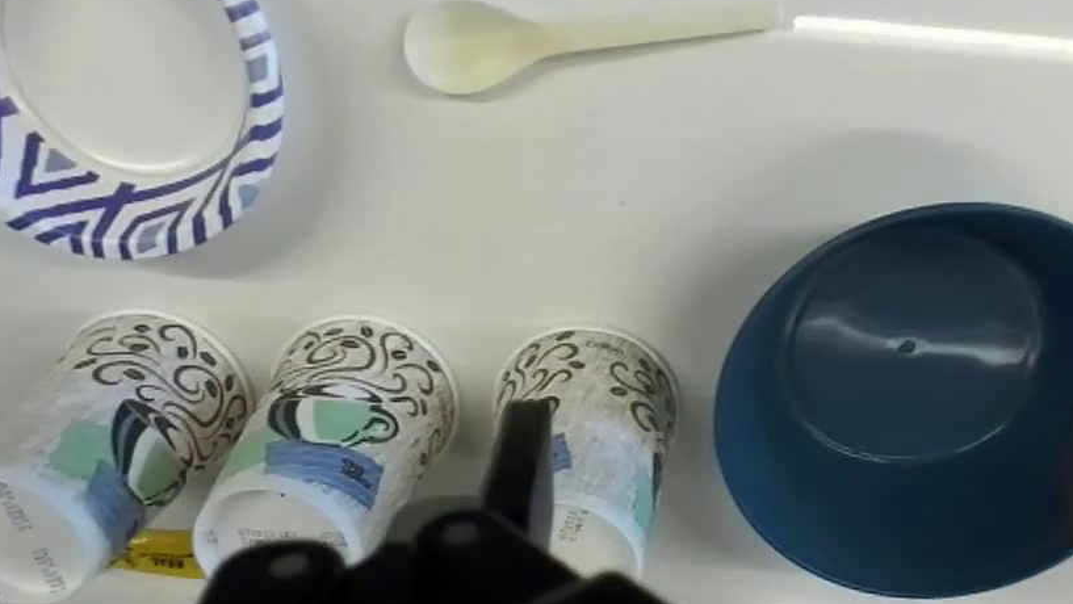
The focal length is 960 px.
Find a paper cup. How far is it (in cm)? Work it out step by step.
Pixel: (129, 419)
Edges: (23, 402), (151, 515)
Size in pixels = sqrt((151 - 23)^2 + (515 - 402)^2) = 171 px
Actual size: about 6.6 cm
Distance = focal length * actual size / size in pixels = 960 * 6.6 / 171 = 37.1 cm
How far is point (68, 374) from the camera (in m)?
0.400
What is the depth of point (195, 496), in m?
0.485
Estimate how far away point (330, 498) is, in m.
0.348
